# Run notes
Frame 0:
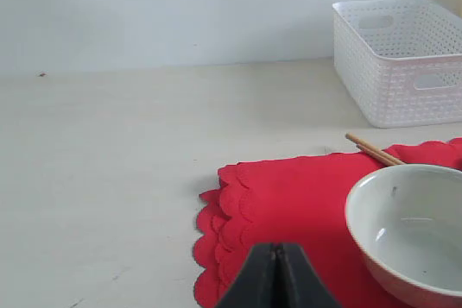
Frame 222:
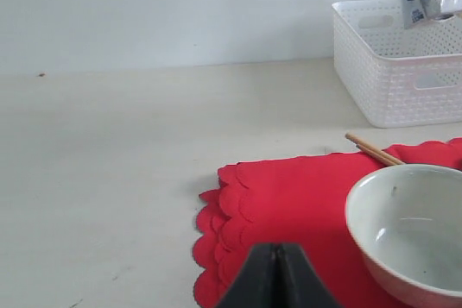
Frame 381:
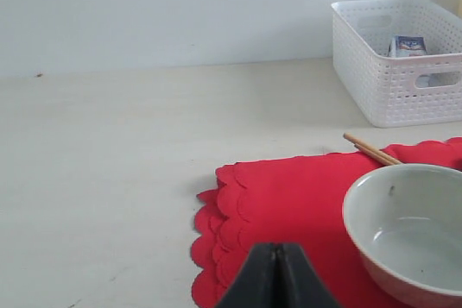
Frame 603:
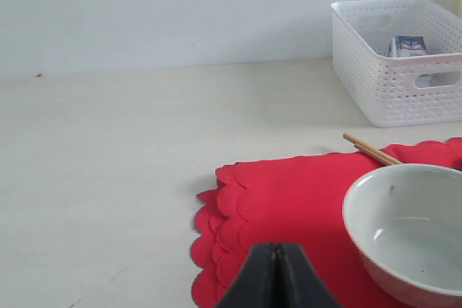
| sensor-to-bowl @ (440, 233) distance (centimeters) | 35 |
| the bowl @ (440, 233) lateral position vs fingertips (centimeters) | right: 13 |
